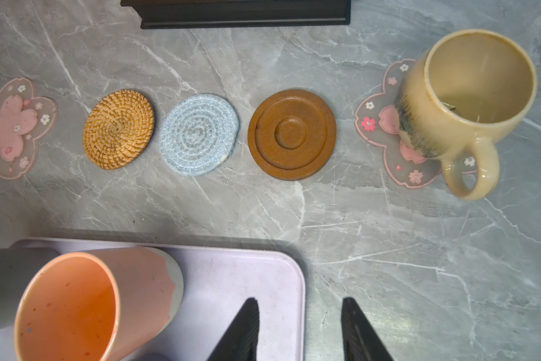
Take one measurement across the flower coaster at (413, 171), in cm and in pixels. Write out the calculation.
Real size: about 12.6 cm
Opposite edges: (382, 83), (408, 188)
Size in pixels = sqrt((408 - 382)^2 + (188 - 83)^2) = 108 px
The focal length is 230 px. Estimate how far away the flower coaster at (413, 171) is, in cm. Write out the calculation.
Depth = focal length * real size / size in pixels = 230 * 12.6 / 108 = 26.8 cm
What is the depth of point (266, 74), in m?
0.310
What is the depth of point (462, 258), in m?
0.239
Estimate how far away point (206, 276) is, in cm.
26.0
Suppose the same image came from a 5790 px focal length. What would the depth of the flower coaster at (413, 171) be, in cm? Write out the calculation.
Depth = focal length * real size / size in pixels = 5790 * 12.6 / 108 = 675.5 cm
